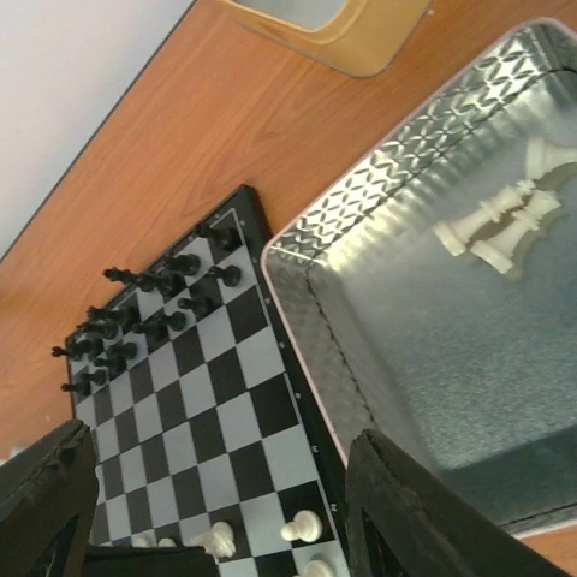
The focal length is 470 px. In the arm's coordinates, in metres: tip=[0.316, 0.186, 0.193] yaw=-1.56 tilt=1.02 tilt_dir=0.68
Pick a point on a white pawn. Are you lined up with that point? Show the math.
White pawn: pixel (304, 528)
Where the gripper would land if it went straight down: (507, 421)
Error right in the picture ~ -0.101 m
Error up in the picture ~ -0.057 m
Picture right, in the arm's axes = (cos(yaw), sin(yaw)) = (cos(-1.56), sin(-1.56)) = (0.011, -1.000)
Picture up, in the arm's axes = (-sin(yaw), cos(yaw)) = (1.000, 0.011)
Move = error right * picture right + error up * picture up = -0.101 * (0.011, -1.000) + (-0.057) * (1.000, 0.011) = (-0.058, 0.100) m
New position = tip + move = (0.316, 0.186) + (-0.058, 0.100) = (0.258, 0.286) m
Length of the move = sqrt((-0.058)**2 + 0.100**2) = 0.116 m
Lined up (within 0.02 m)? 0.116 >= 0.02, so no
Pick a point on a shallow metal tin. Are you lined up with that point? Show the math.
Shallow metal tin: pixel (475, 363)
Where the gripper would land if it went straight down: (507, 421)
Error right in the picture ~ -0.011 m
Error up in the picture ~ 0.027 m
Picture right, in the arm's axes = (cos(yaw), sin(yaw)) = (cos(-1.56), sin(-1.56)) = (0.011, -1.000)
Picture up, in the arm's axes = (-sin(yaw), cos(yaw)) = (1.000, 0.011)
Move = error right * picture right + error up * picture up = -0.011 * (0.011, -1.000) + 0.027 * (1.000, 0.011) = (0.027, 0.011) m
New position = tip + move = (0.316, 0.186) + (0.027, 0.011) = (0.343, 0.197) m
Length of the move = sqrt(0.027**2 + 0.011**2) = 0.029 m
Lined up (within 0.02 m)? 0.029 >= 0.02, so no
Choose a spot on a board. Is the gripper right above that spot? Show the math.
Board: pixel (210, 433)
Where the gripper would land if it went straight down: (507, 421)
Error right in the picture ~ -0.183 m
Error up in the picture ~ -0.010 m
Picture right, in the arm's axes = (cos(yaw), sin(yaw)) = (cos(-1.56), sin(-1.56)) = (0.011, -1.000)
Picture up, in the arm's axes = (-sin(yaw), cos(yaw)) = (1.000, 0.011)
Move = error right * picture right + error up * picture up = -0.183 * (0.011, -1.000) + (-0.010) * (1.000, 0.011) = (-0.012, 0.183) m
New position = tip + move = (0.316, 0.186) + (-0.012, 0.183) = (0.304, 0.369) m
Length of the move = sqrt((-0.012)**2 + 0.183**2) = 0.183 m
Lined up (within 0.02 m)? 0.183 >= 0.02, so no
